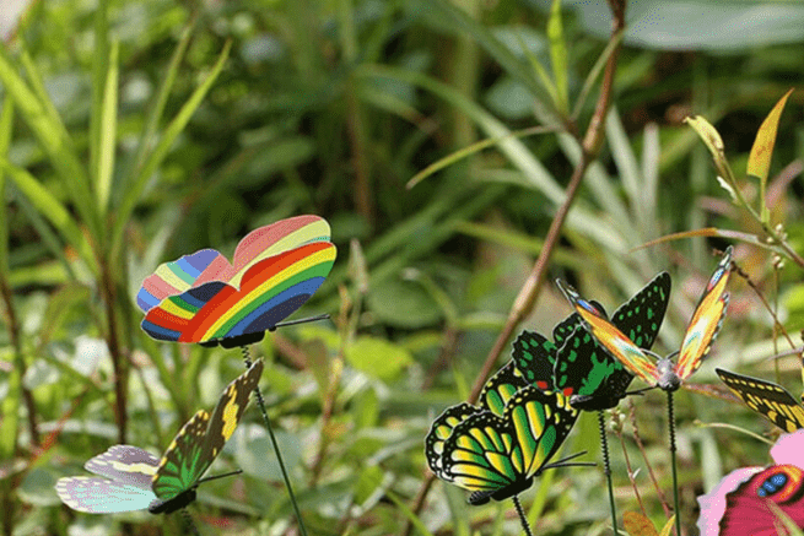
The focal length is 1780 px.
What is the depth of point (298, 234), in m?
0.650
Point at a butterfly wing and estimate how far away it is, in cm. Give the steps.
Location: (241, 283)
Edge pixels: (143, 325), (334, 247)
Apparent size = √((334 − 143)² + (325 − 247)²) = 206 px
Real size ≈ 7.5 cm
Depth = focal length × real size / apparent size = 1780 × 7.5 / 206 = 64.8 cm
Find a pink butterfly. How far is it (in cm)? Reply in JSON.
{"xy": [797, 480], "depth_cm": 56.3}
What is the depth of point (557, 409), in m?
0.639
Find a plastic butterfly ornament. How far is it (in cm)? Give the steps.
Location: (166, 471)
Edge pixels: (73, 508), (262, 371)
Apparent size = √((262 − 73)² + (508 − 371)²) = 233 px
Real size ≈ 8.1 cm
Depth = focal length × real size / apparent size = 1780 × 8.1 / 233 = 61.9 cm
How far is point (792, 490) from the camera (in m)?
0.563
